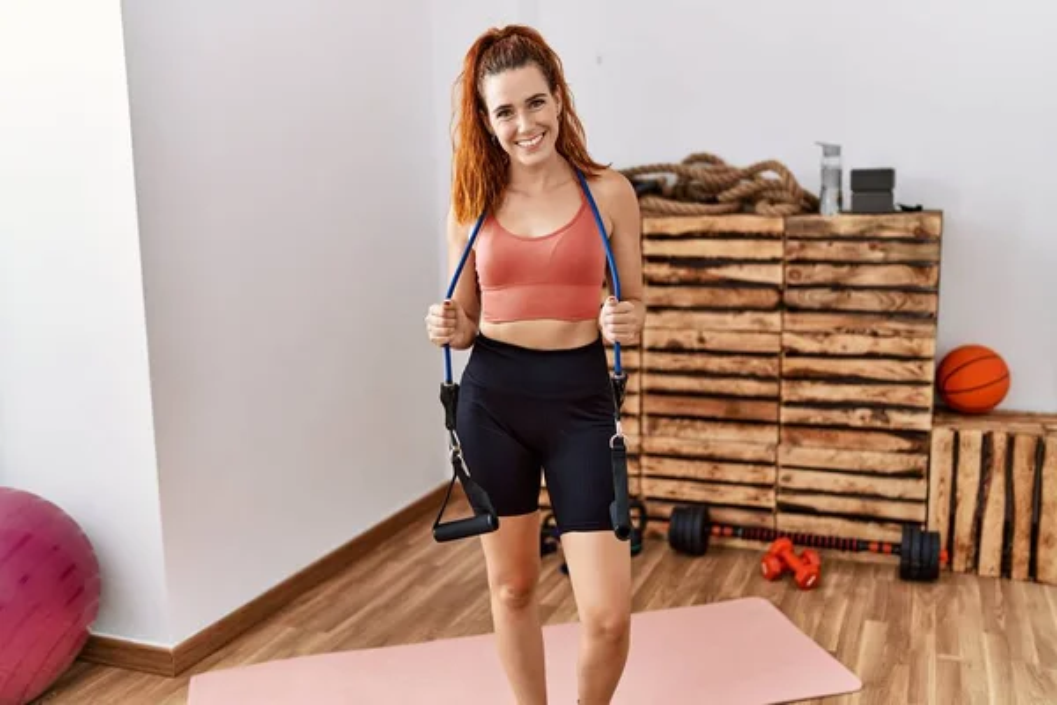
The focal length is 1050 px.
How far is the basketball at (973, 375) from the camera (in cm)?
343.9
